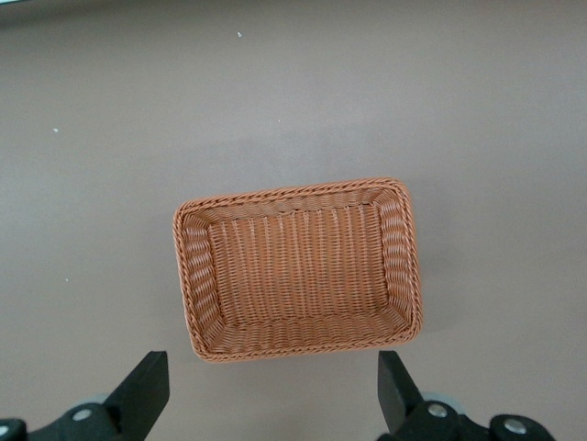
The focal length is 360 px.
Query: Determine whether the brown basket is narrower than 31 cm.
[A] No [B] Yes
Result: [B]
Query: In the real world, how long is the brown basket?
[A] 4 cm [B] 16 cm [C] 34 cm [D] 8 cm
Result: [C]
Query: How far off is the brown basket from whoever took this picture?
[A] 114 cm [B] 57 cm
Result: [B]
